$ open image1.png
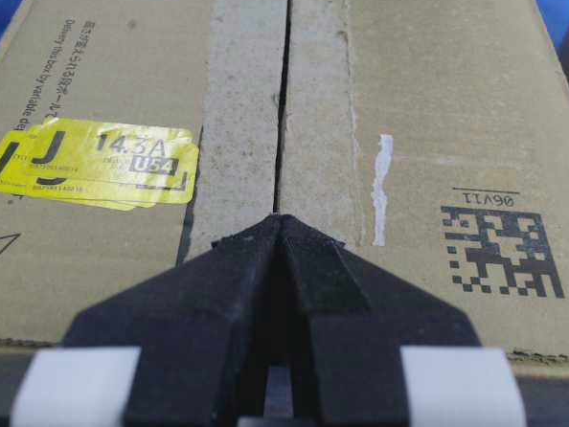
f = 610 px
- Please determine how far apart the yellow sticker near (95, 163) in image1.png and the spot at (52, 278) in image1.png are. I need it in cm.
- 3.3 cm
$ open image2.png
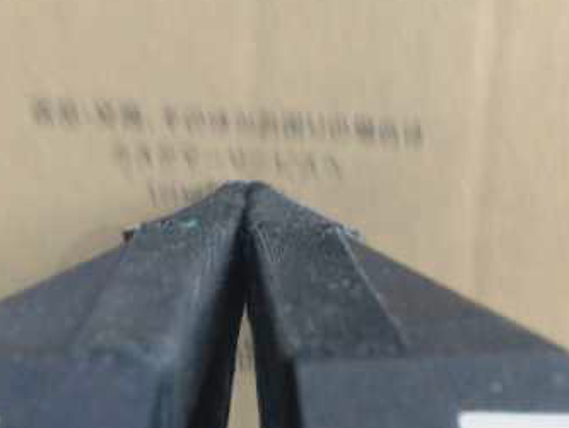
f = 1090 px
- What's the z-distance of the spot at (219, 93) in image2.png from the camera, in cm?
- 14.2 cm
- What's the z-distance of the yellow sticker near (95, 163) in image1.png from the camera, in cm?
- 15.4 cm
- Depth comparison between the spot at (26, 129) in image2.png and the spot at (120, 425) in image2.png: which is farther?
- the spot at (26, 129) in image2.png
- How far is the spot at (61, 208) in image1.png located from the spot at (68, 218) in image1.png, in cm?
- 0.3 cm
